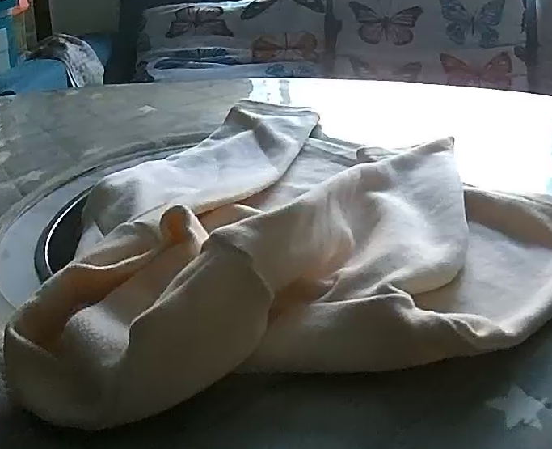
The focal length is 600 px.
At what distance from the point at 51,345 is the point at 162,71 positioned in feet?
5.55

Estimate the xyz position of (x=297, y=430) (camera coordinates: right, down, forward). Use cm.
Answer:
(0.7, 7.4, 20.9)

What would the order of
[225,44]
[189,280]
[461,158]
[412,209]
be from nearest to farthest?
1. [189,280]
2. [412,209]
3. [461,158]
4. [225,44]

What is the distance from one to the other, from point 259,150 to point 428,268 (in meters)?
0.22

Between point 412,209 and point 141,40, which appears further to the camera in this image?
point 141,40

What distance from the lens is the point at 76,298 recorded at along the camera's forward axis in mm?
228

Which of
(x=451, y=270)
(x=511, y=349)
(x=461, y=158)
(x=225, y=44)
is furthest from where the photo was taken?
(x=225, y=44)

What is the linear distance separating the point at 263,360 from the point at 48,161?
347mm

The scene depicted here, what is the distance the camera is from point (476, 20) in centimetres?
171.9

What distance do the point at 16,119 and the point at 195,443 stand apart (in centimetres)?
54.9

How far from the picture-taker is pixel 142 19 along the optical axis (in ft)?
6.41

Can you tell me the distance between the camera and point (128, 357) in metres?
0.20

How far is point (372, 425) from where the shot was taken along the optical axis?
0.21 metres

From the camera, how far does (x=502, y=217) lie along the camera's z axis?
1.085ft

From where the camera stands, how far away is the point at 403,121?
1.745 feet

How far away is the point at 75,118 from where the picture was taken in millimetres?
608

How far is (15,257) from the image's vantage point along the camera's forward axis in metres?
0.35

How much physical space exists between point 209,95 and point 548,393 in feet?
1.66

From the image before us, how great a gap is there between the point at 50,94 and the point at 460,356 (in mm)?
652

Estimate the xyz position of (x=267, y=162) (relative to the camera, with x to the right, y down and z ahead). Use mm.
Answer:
(-7, -45, 430)

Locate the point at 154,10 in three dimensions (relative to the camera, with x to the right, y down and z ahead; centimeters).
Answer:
(-41.7, -73.2, 192.4)

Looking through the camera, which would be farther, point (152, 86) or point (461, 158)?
point (152, 86)
